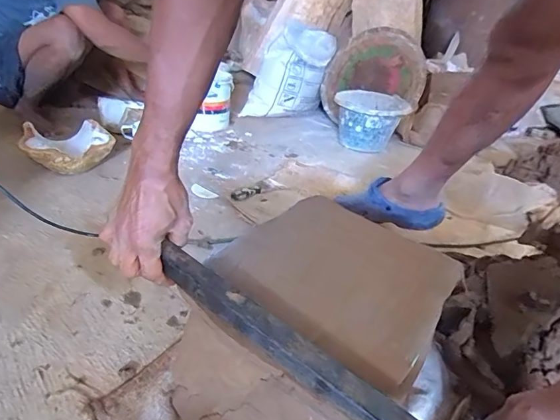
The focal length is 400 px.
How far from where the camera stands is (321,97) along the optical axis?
5.601 ft

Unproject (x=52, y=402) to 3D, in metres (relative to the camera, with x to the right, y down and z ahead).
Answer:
(-0.323, 0.274, 0.525)

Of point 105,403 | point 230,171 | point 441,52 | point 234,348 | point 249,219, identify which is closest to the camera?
point 234,348

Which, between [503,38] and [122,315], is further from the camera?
[122,315]

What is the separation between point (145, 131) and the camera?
416 millimetres

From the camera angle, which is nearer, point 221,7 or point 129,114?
point 221,7

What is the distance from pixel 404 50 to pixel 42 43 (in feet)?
4.04

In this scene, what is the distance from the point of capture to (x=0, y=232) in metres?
0.79

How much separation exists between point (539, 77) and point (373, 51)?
1077 mm

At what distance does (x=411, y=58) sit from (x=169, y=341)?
1.35m

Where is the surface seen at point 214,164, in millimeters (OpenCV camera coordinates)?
(-216, -147, 1299)

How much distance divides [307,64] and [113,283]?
3.991 feet

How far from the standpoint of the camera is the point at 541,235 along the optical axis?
2.129 feet

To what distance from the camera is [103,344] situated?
24.42 inches

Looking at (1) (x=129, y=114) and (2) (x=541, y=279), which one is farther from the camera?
(1) (x=129, y=114)

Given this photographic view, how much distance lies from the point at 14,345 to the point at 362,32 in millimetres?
1605

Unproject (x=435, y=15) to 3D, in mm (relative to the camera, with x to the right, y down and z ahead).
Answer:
(622, -797, 1800)

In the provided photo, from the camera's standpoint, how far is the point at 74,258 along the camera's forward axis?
77.8 centimetres

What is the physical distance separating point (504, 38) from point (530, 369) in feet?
1.49

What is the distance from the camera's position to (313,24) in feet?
6.35

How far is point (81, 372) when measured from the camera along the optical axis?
57.4cm

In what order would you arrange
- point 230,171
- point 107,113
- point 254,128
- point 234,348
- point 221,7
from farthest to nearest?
1. point 254,128
2. point 107,113
3. point 230,171
4. point 234,348
5. point 221,7

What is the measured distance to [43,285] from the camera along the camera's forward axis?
0.71 m
